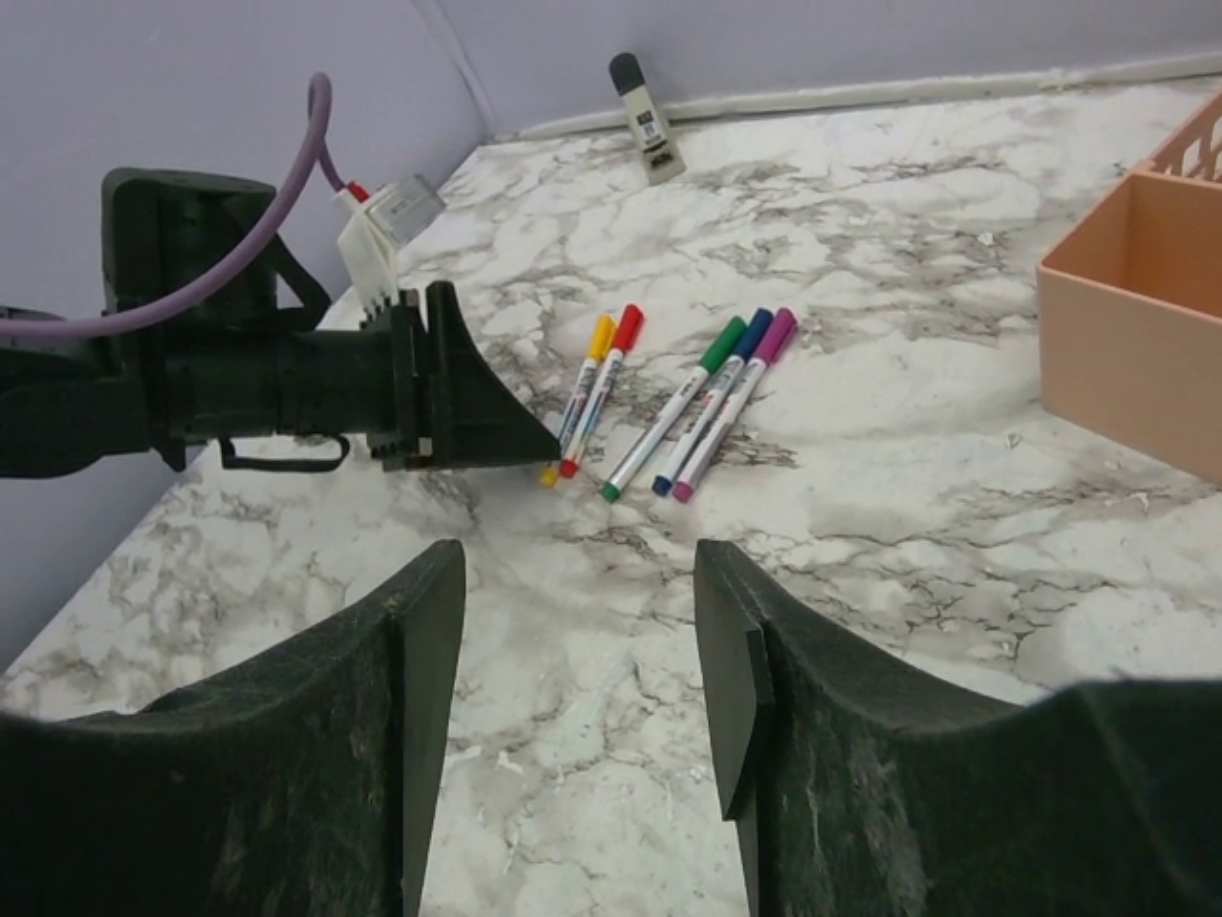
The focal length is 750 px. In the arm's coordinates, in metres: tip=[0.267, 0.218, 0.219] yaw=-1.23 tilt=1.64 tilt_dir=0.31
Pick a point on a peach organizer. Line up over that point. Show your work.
Peach organizer: pixel (1096, 295)
Going straight down, the gripper lands at: (816, 844)
Error right in the picture ~ 0.159 m
Error up in the picture ~ 0.147 m
Picture right, in the arm's axes = (cos(yaw), sin(yaw)) = (cos(-1.23), sin(-1.23)) = (0.334, -0.942)
Picture up, in the arm's axes = (-sin(yaw), cos(yaw)) = (0.942, 0.334)
Move = error right * picture right + error up * picture up = 0.159 * (0.334, -0.942) + 0.147 * (0.942, 0.334) = (0.192, -0.101) m
Goal = tip + move = (0.267, 0.218) + (0.192, -0.101) = (0.459, 0.117) m
Length of the move = sqrt(0.192**2 + (-0.101)**2) = 0.217 m
Lined up already (within 0.02 m)? 0.217 >= 0.02, so no
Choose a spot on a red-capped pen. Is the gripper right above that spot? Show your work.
Red-capped pen: pixel (631, 323)
Going straight down, the gripper lands at: (816, 844)
Error right in the picture ~ -0.056 m
Error up in the picture ~ 0.337 m
Picture right, in the arm's axes = (cos(yaw), sin(yaw)) = (cos(-1.23), sin(-1.23)) = (0.334, -0.942)
Picture up, in the arm's axes = (-sin(yaw), cos(yaw)) = (0.942, 0.334)
Move = error right * picture right + error up * picture up = -0.056 * (0.334, -0.942) + 0.337 * (0.942, 0.334) = (0.299, 0.165) m
Goal = tip + move = (0.267, 0.218) + (0.299, 0.165) = (0.566, 0.383) m
Length of the move = sqrt(0.299**2 + 0.165**2) = 0.342 m
Lined up (within 0.02 m)? 0.342 >= 0.02, so no
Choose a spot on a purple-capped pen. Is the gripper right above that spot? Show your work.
Purple-capped pen: pixel (783, 329)
Going straight down, the gripper lands at: (816, 844)
Error right in the picture ~ 0.041 m (measured in the arm's xy plane; from this camera angle, the point appears left of the landing spot)
Error up in the picture ~ 0.278 m
Picture right, in the arm's axes = (cos(yaw), sin(yaw)) = (cos(-1.23), sin(-1.23)) = (0.334, -0.942)
Picture up, in the arm's axes = (-sin(yaw), cos(yaw)) = (0.942, 0.334)
Move = error right * picture right + error up * picture up = 0.041 * (0.334, -0.942) + 0.278 * (0.942, 0.334) = (0.276, 0.054) m
Goal = tip + move = (0.267, 0.218) + (0.276, 0.054) = (0.543, 0.272) m
Length of the move = sqrt(0.276**2 + 0.054**2) = 0.281 m
Lined up (within 0.02 m)? 0.281 >= 0.02, so no
